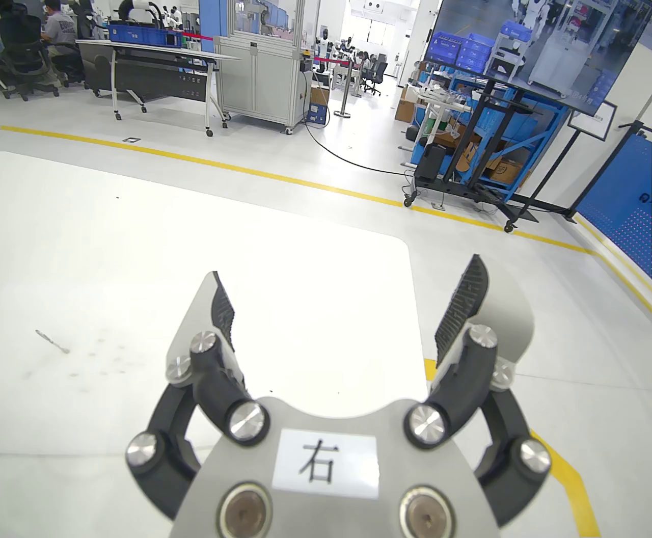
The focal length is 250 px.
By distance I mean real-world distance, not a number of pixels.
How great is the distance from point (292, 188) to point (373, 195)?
2.336 ft

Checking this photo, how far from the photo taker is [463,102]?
2.406 metres

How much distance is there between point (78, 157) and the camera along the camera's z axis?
177.7cm

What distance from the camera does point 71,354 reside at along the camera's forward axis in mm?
249

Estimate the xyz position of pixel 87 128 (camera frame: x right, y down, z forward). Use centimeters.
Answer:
(-231.2, -124.1, 213.2)

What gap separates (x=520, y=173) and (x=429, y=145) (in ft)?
3.453

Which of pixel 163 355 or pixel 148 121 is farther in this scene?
pixel 148 121

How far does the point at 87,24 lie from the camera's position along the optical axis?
2331mm

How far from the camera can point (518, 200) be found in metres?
2.461

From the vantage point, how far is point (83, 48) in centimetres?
235.3

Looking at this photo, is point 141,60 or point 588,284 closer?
point 588,284

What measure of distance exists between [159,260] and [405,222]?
1750mm

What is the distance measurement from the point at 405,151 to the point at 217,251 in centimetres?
334.1

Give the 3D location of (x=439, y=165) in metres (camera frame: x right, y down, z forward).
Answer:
(0.972, -0.814, 2.123)

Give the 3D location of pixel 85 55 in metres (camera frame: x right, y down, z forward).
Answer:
(-2.751, -2.283, 2.393)

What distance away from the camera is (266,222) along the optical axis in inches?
18.48

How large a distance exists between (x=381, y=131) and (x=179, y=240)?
394.1cm

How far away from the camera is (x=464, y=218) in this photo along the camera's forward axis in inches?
81.32

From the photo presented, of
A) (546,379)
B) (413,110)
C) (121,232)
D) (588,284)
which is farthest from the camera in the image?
(413,110)

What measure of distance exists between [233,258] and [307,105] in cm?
362.1

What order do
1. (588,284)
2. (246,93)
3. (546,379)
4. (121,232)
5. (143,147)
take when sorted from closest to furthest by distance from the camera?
(121,232) < (546,379) < (588,284) < (143,147) < (246,93)

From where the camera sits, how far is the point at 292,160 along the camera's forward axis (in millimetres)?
2400

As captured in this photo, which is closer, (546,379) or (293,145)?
(546,379)
